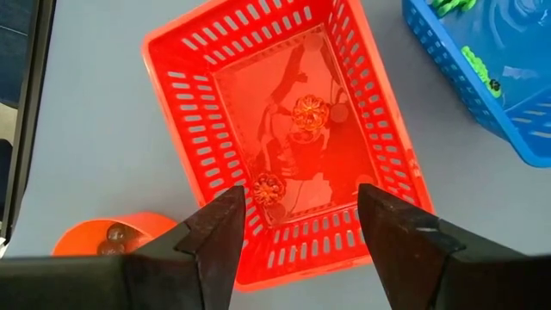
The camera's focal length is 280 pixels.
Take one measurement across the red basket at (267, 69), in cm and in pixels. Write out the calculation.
Actual span ≈ 11.3 cm
Edge pixels: (185, 169), (392, 94)
Span in pixels = √((392 − 185)² + (169 − 94)²) = 220 px
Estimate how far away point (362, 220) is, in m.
0.102
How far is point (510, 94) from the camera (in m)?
0.163
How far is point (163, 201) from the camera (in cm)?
22.8
